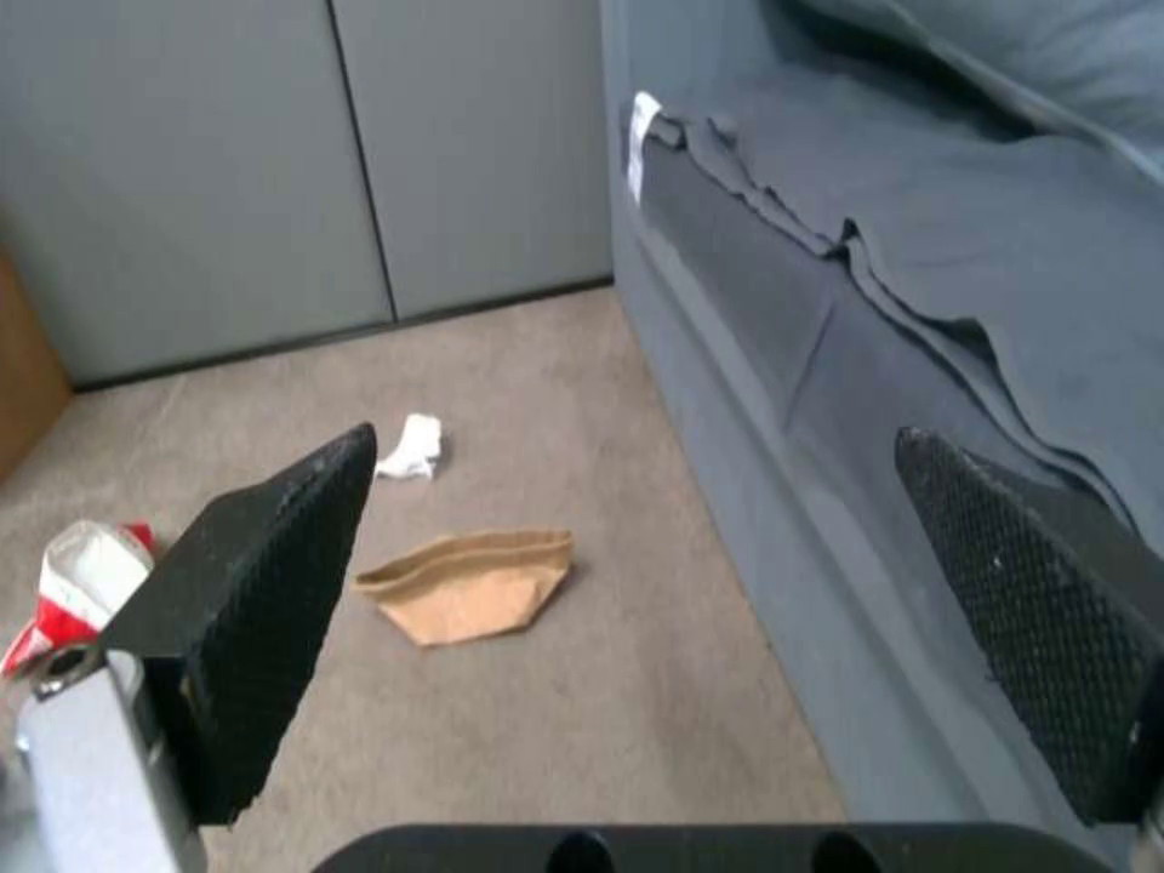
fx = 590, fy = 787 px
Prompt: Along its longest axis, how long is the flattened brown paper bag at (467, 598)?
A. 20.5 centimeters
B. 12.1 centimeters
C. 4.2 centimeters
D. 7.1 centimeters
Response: A.

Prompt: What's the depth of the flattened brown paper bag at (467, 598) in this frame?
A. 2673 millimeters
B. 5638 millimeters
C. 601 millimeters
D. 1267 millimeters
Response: C.

